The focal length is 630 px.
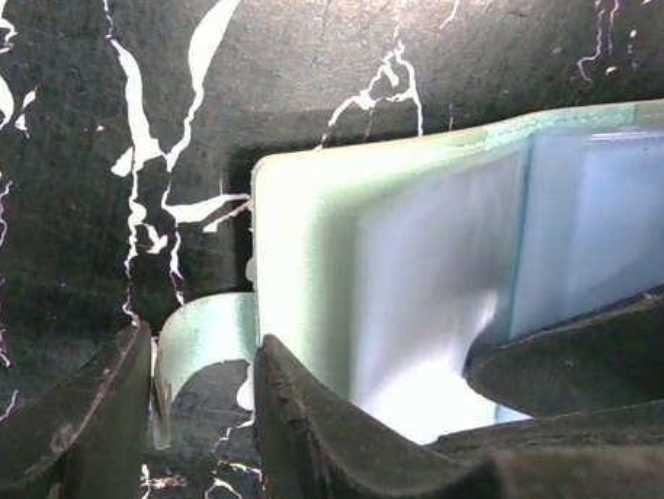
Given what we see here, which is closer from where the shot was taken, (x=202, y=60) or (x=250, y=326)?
(x=202, y=60)

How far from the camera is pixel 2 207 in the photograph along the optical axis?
14.7 centimetres

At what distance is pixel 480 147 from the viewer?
6.74 inches

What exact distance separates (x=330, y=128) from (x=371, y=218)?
2.5 cm

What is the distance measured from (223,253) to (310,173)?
32 mm

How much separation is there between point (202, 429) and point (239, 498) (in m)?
0.031

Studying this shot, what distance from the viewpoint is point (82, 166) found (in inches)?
5.88

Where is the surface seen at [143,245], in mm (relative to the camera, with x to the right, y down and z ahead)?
(-50, -1, 161)

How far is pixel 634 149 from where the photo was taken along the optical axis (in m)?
0.176

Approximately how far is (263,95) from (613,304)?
0.353ft

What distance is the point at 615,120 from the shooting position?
178mm

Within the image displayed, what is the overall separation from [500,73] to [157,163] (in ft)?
0.290

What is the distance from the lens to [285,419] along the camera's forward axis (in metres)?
0.105

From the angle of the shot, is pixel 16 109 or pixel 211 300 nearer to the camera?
pixel 16 109

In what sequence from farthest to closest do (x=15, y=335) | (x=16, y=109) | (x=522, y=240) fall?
(x=522, y=240) > (x=15, y=335) > (x=16, y=109)

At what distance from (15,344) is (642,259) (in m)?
0.170

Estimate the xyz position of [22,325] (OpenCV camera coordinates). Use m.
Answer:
(-0.085, 0.021, 0.160)

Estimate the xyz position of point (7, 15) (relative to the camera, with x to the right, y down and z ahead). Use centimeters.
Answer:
(-7.3, -5.4, 13.3)

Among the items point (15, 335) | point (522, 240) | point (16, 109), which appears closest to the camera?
point (16, 109)

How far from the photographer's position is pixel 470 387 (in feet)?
0.651

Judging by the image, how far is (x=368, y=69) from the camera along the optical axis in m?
0.159

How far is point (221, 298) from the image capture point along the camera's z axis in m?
0.172

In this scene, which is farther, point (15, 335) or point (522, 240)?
point (522, 240)
